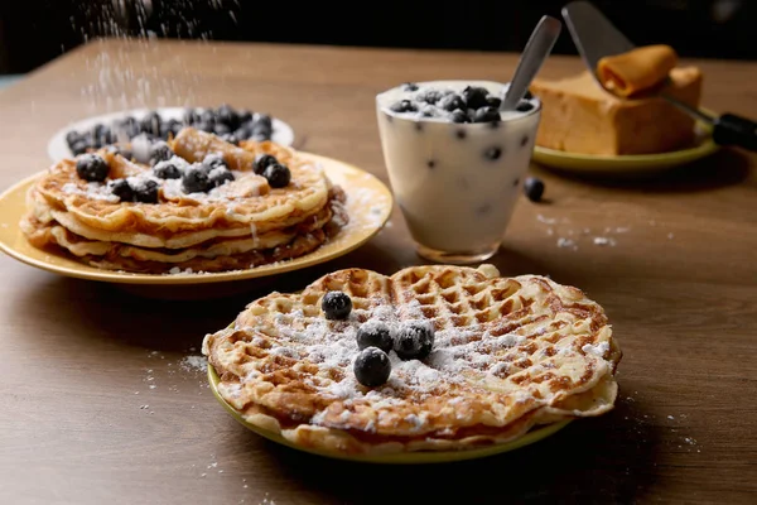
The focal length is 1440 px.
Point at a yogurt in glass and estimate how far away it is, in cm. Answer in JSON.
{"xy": [456, 163], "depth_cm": 84.2}
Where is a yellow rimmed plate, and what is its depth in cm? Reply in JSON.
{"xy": [393, 457], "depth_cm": 62.6}
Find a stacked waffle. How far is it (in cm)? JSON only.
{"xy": [430, 390], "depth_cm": 65.8}
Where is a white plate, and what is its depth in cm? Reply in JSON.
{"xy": [164, 112], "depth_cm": 109.0}
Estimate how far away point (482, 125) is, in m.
0.829
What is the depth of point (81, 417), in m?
0.702
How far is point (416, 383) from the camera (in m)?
0.667
